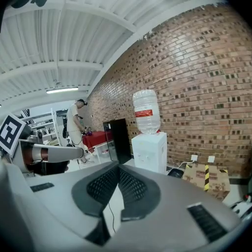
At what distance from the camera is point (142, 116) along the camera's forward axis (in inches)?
25.80

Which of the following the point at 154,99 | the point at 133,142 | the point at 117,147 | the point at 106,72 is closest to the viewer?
the point at 154,99

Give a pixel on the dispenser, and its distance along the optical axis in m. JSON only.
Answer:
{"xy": [149, 150], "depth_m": 0.638}

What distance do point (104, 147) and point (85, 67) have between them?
89.67 inches

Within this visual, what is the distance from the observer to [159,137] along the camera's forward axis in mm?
643

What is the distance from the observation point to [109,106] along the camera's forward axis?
6.600 ft

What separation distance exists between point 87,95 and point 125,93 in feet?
8.94

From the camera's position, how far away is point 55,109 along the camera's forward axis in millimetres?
2931

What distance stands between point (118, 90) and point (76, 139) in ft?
4.82

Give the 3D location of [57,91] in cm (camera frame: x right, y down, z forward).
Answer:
(-224.4, -114.7, 172.1)

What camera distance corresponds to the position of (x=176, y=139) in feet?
3.11

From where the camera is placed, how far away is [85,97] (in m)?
3.36

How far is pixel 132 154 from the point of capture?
170.6cm

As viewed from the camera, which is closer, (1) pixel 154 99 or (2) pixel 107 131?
(1) pixel 154 99

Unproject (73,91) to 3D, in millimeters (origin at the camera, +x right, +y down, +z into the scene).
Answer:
(-2509, -1701, 2876)

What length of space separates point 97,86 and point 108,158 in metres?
2.35

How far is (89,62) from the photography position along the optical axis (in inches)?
60.92

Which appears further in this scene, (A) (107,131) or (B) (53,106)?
(B) (53,106)
